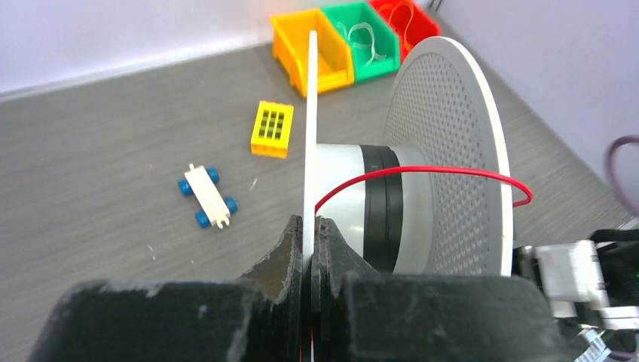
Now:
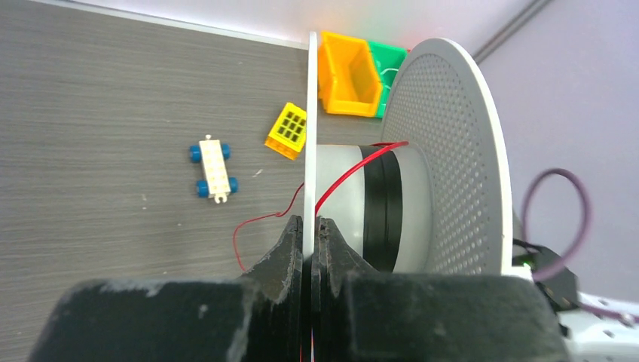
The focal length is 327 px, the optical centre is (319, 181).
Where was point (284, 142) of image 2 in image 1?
[269, 144]
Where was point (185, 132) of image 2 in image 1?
[170, 170]
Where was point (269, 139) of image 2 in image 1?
[253, 145]
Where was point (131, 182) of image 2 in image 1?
[133, 237]
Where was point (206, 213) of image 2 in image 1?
[215, 241]
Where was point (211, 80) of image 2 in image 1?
[179, 110]
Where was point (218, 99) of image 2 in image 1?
[192, 127]
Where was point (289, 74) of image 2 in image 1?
[255, 74]
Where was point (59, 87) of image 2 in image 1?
[40, 174]
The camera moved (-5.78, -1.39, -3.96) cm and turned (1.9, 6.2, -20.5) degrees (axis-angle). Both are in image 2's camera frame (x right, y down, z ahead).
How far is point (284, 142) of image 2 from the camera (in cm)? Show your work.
In image 1: (269, 144)
Lens distortion: small
Corrected for the turn = (269, 144) rotated by (-1.9, -6.2, 20.5) degrees = (248, 132)
Shift in x = 248 - 284 = -36 px
Pixels from centre = 248 - 319 = -71 px
Depth = (focal length * move right - pixels from centre * move ahead) / shift = (327 * (-5.78) - (-71) * (-3.96)) / (-36) = (-1890.06 - 281.16) / (-36) = -2171.22 / (-36) = 60.3 cm
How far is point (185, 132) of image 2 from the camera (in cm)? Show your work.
In image 1: (170, 170)
Lens distortion: small
Corrected for the turn = (170, 170) rotated by (-1.9, -6.2, 20.5) degrees = (139, 120)
Shift in x = 139 - 185 = -46 px
Pixels from centre = 139 - 319 = -180 px
Depth = (focal length * move right - pixels from centre * move ahead) / shift = (327 * (-5.78) - (-180) * (-3.96)) / (-46) = (-1890.06 - 712.8) / (-46) = -2602.86 / (-46) = 56.6 cm
